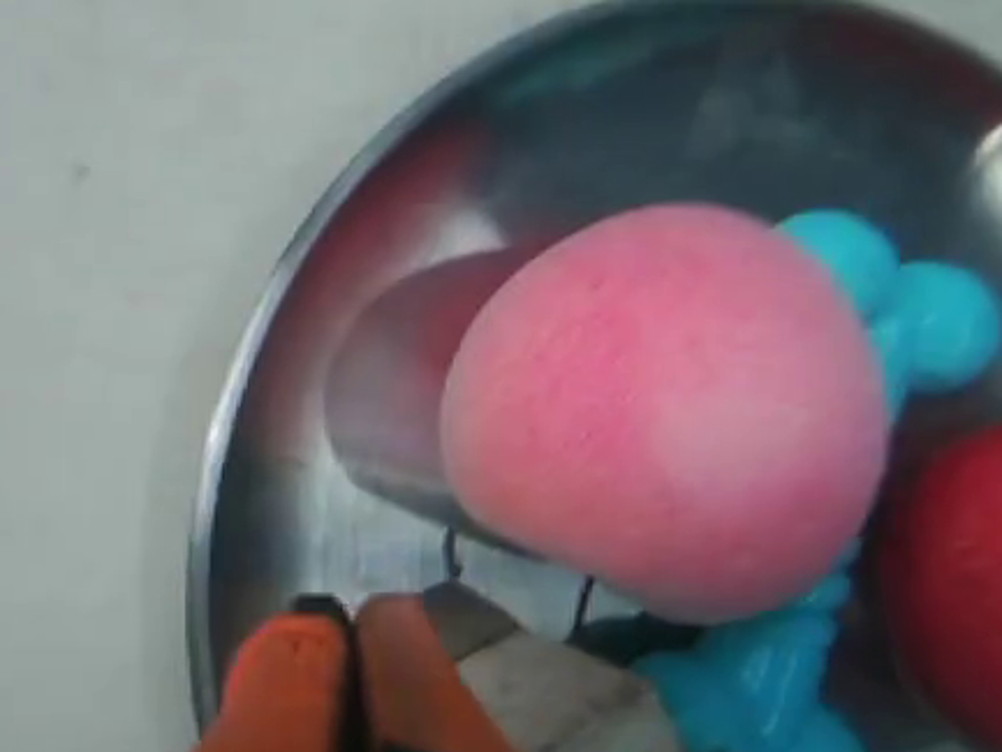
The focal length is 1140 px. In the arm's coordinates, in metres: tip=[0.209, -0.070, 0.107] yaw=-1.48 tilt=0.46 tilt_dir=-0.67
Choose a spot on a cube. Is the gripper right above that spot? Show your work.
Cube: pixel (605, 730)
Going straight down, the gripper lands at: (181, 526)
Offset right in the image ≈ 0.064 m
Offset up in the image ≈ -0.031 m
Image right, in the arm's axes = (cos(yaw), sin(yaw)) = (cos(-1.48), sin(-1.48)) = (0.091, -0.996)
Image up, in the arm's axes = (-sin(yaw), cos(yaw)) = (0.996, 0.091)
Move = offset right · image right + offset up · image up = 0.064 · (0.091, -0.996) + (-0.031) · (0.996, 0.091) = (-0.025, -0.067) m
Goal = tip + move = (0.209, -0.070) + (-0.025, -0.067) = (0.184, -0.137) m
Distance to move = √((-0.025)² + (-0.067)²) = 0.072 m
Lined up (within 0.02 m)? 0.072 ≥ 0.02, so no
